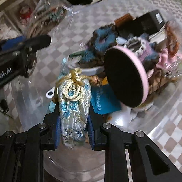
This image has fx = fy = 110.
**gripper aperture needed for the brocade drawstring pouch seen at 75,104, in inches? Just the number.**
1.1

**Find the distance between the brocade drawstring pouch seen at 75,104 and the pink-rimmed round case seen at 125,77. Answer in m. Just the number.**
0.083

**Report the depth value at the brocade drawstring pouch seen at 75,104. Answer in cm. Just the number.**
9.9

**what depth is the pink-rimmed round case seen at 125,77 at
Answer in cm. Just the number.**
14.0

